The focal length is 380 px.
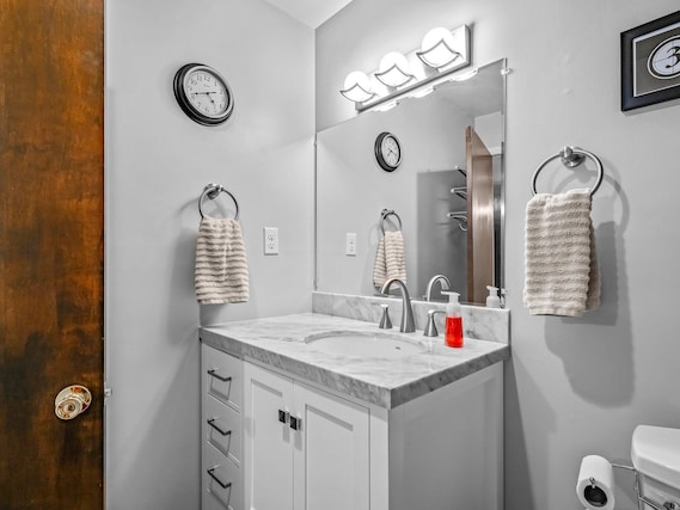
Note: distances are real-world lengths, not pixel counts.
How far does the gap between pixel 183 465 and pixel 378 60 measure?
1.94 metres

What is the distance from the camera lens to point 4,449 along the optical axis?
799 mm

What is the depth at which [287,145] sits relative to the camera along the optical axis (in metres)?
1.92

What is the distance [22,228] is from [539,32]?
149 cm

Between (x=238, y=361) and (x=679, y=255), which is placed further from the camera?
(x=238, y=361)

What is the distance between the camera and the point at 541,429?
3.78 ft

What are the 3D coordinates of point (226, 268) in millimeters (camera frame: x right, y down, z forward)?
(-463, 54, 1560)

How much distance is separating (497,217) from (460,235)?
0.15m

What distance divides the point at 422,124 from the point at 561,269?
814mm

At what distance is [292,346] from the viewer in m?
1.25

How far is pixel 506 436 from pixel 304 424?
682mm

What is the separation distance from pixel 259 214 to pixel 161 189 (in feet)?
1.44

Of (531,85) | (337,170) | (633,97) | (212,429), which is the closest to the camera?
(633,97)

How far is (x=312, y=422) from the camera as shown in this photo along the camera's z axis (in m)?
1.07

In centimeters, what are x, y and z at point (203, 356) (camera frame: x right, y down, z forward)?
(-57, 42, 159)

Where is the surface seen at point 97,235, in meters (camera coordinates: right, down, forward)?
(-0.56, -0.04, 0.89)

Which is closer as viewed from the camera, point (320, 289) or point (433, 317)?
point (433, 317)

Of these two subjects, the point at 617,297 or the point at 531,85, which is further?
the point at 531,85

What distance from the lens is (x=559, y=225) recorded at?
100cm

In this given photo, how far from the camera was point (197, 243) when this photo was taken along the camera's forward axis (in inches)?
60.2

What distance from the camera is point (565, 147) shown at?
108 cm

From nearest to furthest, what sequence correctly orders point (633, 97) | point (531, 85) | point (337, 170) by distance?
point (633, 97) → point (531, 85) → point (337, 170)

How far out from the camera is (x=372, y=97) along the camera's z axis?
1719 mm
